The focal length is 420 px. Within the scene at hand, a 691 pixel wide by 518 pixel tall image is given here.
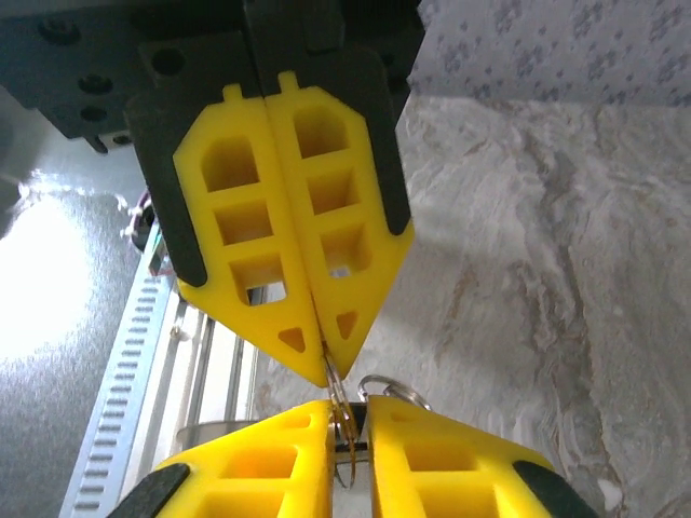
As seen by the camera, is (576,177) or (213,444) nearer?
(213,444)

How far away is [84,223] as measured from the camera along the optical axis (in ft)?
1.493

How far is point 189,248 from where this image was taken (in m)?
0.083

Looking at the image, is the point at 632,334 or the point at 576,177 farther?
the point at 576,177

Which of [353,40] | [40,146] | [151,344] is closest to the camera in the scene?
[353,40]

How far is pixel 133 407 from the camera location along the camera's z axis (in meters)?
0.351

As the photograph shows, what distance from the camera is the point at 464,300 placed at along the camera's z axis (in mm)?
428

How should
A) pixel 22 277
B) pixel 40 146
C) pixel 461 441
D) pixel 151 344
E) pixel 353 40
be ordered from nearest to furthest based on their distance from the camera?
pixel 461 441
pixel 353 40
pixel 151 344
pixel 22 277
pixel 40 146

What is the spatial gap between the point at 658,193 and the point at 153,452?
634 millimetres

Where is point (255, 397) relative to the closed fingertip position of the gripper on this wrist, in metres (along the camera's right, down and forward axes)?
(-0.080, 0.083, 0.267)

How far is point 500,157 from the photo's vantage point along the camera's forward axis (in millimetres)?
557

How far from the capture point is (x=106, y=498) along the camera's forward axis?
31.3 cm

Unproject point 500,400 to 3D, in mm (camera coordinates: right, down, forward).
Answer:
(136, 125, 371)

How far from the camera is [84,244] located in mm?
441

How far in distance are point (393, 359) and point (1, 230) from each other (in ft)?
1.418

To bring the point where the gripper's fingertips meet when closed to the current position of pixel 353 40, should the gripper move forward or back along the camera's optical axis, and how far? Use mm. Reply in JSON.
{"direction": "forward", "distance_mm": 22}

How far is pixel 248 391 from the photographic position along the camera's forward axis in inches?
14.31

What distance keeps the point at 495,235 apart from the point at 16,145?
0.589 meters

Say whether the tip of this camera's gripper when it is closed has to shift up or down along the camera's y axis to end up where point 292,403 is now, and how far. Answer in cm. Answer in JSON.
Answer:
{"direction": "down", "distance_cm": 8.7}

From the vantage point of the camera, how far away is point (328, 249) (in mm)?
93

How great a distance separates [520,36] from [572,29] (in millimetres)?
74

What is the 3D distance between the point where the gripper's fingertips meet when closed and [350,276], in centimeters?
3.2

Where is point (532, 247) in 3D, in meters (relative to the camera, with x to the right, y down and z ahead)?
(0.209, -0.013, 0.472)

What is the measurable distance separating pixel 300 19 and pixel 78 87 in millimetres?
52

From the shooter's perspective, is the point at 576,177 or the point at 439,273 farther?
the point at 576,177

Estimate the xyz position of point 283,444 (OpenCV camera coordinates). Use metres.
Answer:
(-0.011, 0.031, 0.071)

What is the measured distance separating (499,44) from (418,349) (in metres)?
0.490
